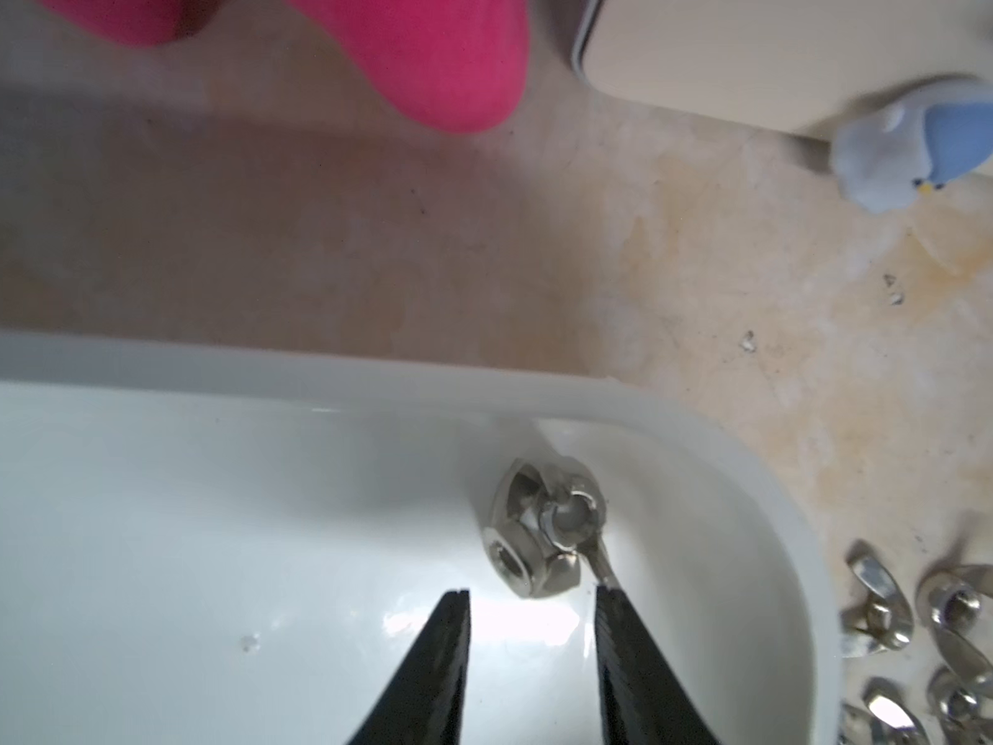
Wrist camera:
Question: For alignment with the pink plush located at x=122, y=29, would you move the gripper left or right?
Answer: left

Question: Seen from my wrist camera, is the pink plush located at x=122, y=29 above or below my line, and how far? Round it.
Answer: 11 cm up

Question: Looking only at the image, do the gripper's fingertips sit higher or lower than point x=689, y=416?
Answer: lower

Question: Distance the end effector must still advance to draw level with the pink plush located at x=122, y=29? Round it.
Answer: approx. 6 cm

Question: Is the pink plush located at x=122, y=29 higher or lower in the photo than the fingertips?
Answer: higher

